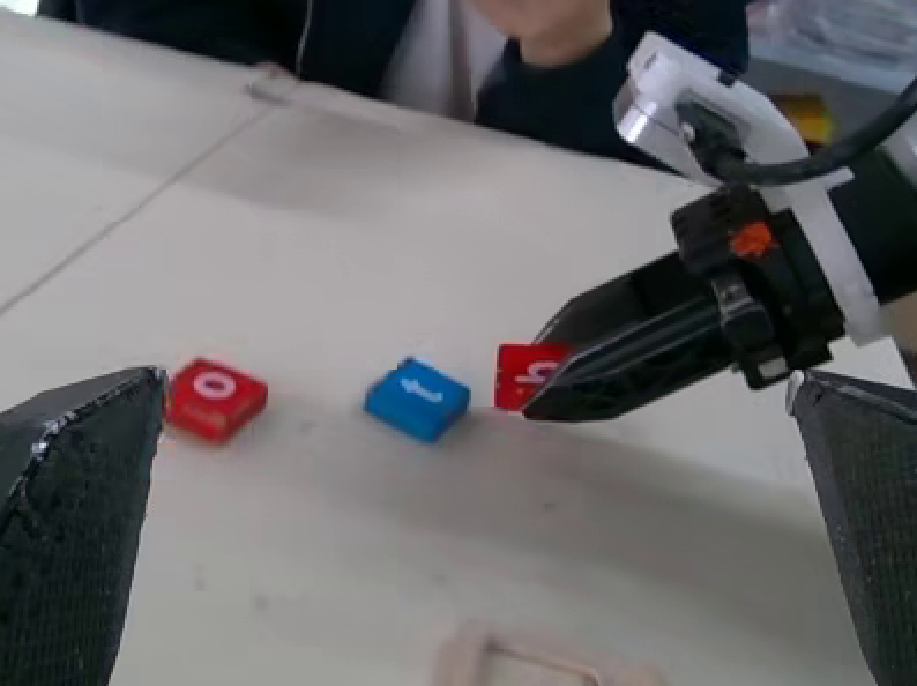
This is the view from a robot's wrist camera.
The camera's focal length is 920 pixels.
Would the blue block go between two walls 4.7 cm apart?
Yes
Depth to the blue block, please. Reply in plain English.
Around 32.9 cm.
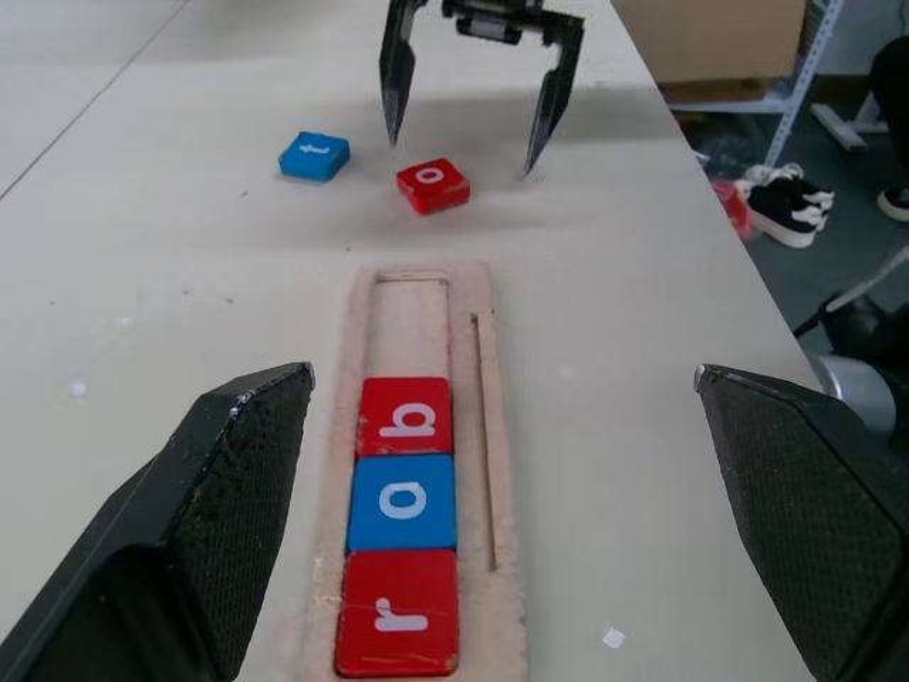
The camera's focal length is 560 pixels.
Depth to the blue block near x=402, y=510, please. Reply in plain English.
Around 16.6 cm.
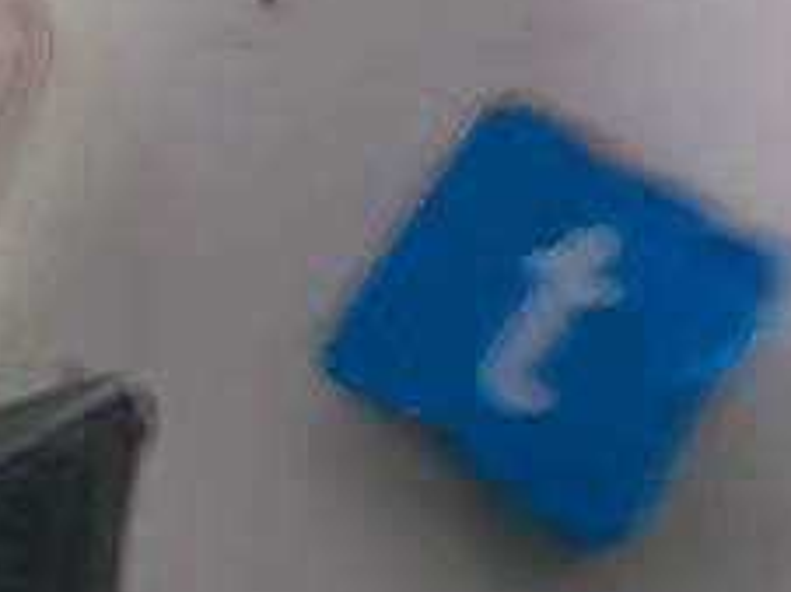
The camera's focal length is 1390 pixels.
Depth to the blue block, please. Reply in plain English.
Around 11.7 cm.
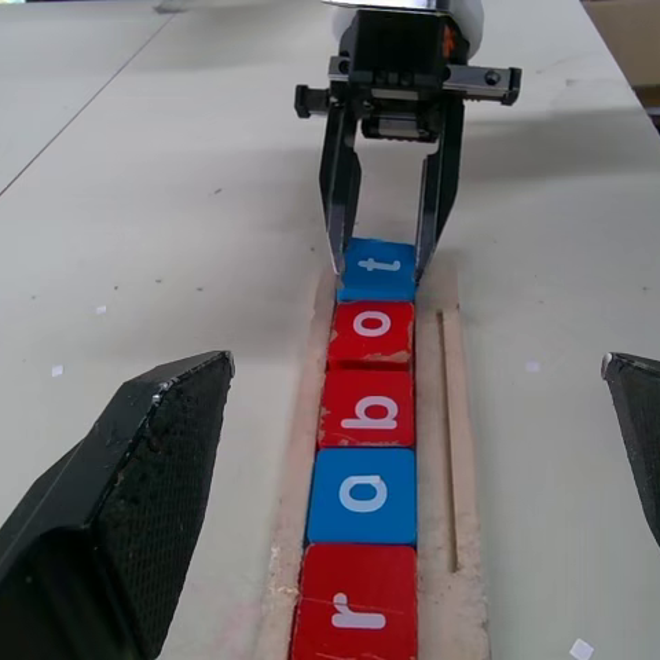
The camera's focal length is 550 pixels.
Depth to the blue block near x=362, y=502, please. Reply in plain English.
Around 15.8 cm.
